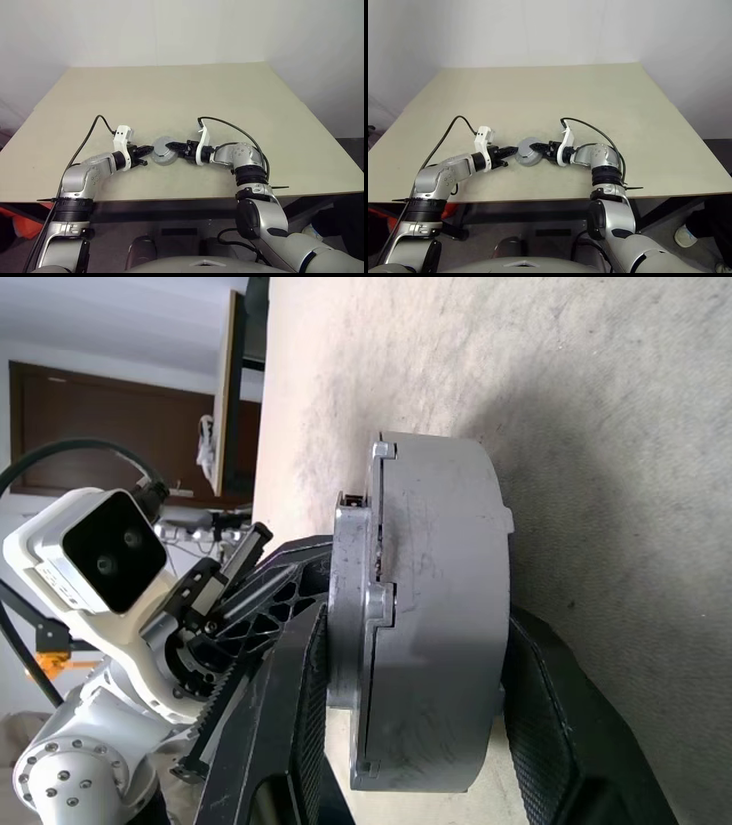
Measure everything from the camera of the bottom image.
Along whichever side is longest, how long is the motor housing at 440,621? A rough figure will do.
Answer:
72 millimeters
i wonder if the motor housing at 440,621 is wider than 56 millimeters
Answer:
no
